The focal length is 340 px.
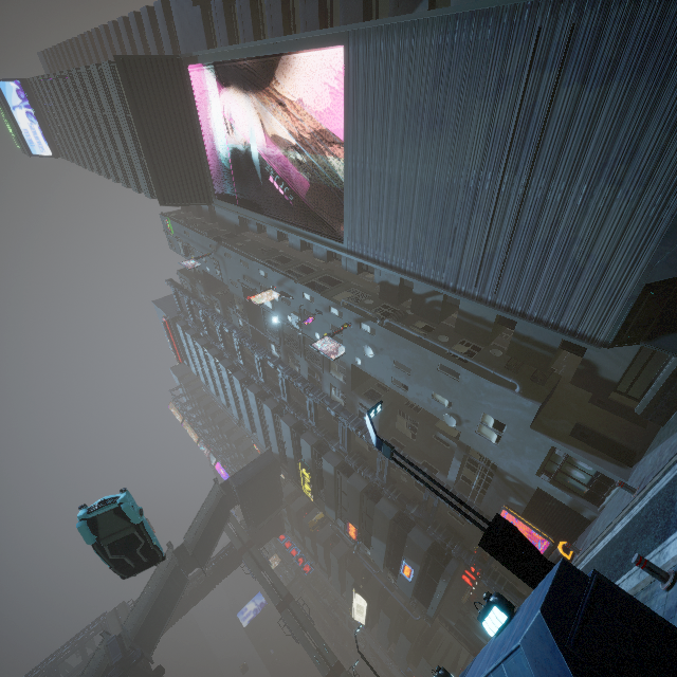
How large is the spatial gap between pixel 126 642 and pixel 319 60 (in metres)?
53.7

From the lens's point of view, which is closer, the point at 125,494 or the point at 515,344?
the point at 125,494

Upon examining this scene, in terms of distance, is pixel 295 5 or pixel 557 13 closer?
pixel 557 13

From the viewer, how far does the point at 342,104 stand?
36031 mm

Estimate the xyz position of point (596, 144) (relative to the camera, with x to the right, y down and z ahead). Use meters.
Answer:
(7.16, -5.40, 9.41)

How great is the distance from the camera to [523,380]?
674 inches

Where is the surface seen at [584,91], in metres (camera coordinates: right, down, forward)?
(6.64, -6.67, 9.14)

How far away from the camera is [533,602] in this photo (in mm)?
5137

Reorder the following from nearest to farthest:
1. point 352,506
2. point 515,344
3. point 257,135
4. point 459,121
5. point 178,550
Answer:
point 459,121
point 515,344
point 352,506
point 178,550
point 257,135

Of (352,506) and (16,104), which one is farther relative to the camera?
(16,104)

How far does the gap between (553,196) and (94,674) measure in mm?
42235

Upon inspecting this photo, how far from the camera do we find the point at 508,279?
12750 millimetres

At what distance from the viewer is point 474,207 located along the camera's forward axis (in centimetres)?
1253

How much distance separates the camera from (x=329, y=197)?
112 ft

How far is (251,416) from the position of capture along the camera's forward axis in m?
40.5

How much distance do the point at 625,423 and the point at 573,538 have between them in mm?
6552

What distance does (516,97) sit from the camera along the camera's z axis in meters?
10.2

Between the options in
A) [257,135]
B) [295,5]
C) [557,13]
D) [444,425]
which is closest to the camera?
[557,13]

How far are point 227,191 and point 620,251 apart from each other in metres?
29.4

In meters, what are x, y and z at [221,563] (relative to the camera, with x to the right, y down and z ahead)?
(-16.56, 31.85, 47.97)

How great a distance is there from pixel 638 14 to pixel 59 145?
60794mm

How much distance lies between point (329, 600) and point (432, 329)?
255 feet

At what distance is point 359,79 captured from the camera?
13.7 m
